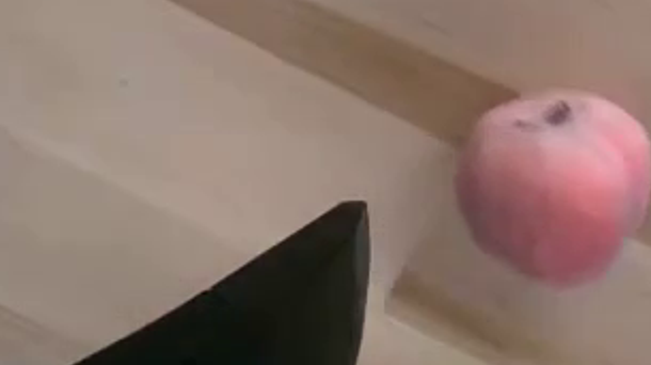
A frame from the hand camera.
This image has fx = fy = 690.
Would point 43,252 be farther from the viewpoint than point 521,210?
yes

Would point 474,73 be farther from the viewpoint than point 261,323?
yes

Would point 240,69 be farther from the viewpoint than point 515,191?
yes

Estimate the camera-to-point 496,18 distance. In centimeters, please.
12.2

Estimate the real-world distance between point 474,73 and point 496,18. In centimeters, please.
1.1

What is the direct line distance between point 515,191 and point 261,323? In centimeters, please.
5.2

